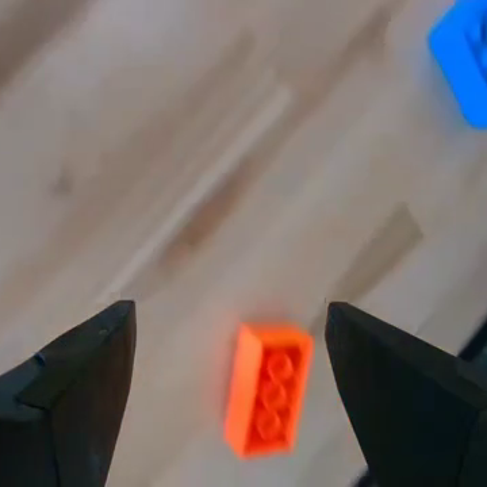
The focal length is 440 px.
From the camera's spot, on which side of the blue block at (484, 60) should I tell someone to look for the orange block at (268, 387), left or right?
Left
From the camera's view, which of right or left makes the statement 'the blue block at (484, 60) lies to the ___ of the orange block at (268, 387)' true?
Right
